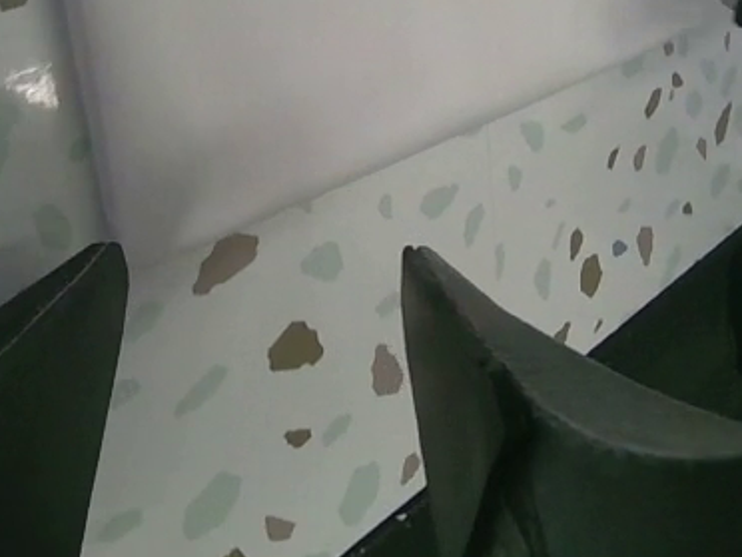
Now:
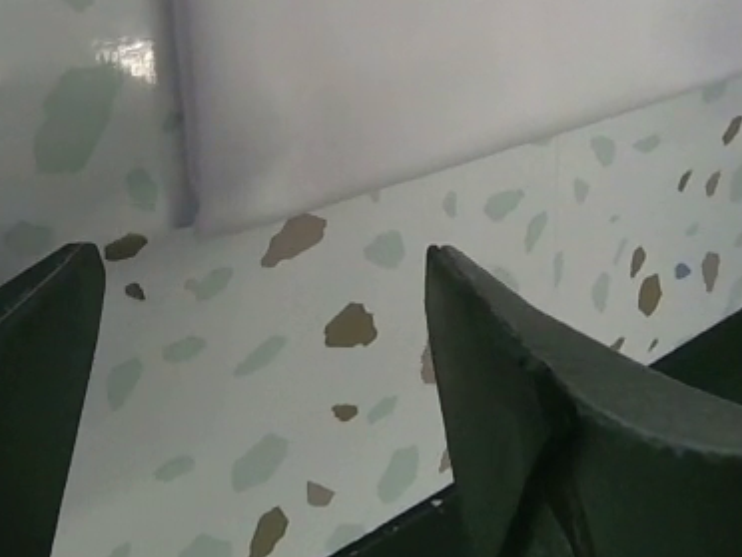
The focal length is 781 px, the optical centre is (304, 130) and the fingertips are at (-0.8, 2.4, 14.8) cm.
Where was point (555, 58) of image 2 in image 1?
[477, 46]
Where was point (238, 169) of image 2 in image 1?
[158, 194]
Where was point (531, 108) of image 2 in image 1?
[456, 101]
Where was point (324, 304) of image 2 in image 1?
[264, 327]
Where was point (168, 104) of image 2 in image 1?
[73, 131]
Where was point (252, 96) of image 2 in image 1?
[165, 114]
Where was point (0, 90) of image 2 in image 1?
out of view
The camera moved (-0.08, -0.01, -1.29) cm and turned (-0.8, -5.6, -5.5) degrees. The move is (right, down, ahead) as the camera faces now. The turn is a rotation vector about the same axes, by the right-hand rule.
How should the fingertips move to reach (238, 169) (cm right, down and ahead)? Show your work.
Match in image 1: (158, 194)
Lens distortion: small
With the camera's turn undone = (158, 194) rotated by (0.8, 5.6, 5.5) degrees = (231, 172)
Disparity in x = 231 - 238 = -7 px, too small to triangulate
Estimated depth ≈ 19.6 cm
Right of the camera = (x - centre x) · depth / focal length = (238 - 304) · 19.6 / 781 = -1.7 cm
Down from the camera = (y - centre y) · depth / focal length = (169 - 130) · 19.6 / 781 = 1.0 cm
From the fingertips = (right, down, depth) - fingertips = (-1.7, 1.0, 19.6) - (-0.8, 2.4, 14.8) = (-0.9, -1.4, 4.8) cm
If I closed now, would that point be between the fingertips? no
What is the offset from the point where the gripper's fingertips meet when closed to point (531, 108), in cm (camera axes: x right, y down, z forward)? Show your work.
Match in image 1: (456, 101)
Lens distortion: small
With the camera's turn undone = (456, 101) rotated by (0.8, 5.6, 5.5) degrees = (540, 108)
Disparity in x = 540 - 531 = 9 px, too small to triangulate
Estimated depth ≈ 24.1 cm
Right of the camera = (x - centre x) · depth / focal length = (531 - 304) · 24.1 / 781 = 7.0 cm
Down from the camera = (y - centre y) · depth / focal length = (108 - 130) · 24.1 / 781 = -0.7 cm
From the fingertips = (right, down, depth) - fingertips = (7.0, -0.7, 24.1) - (-0.8, 2.4, 14.8) = (7.8, -3.1, 9.3) cm
If I closed now, would that point be between the fingertips? no
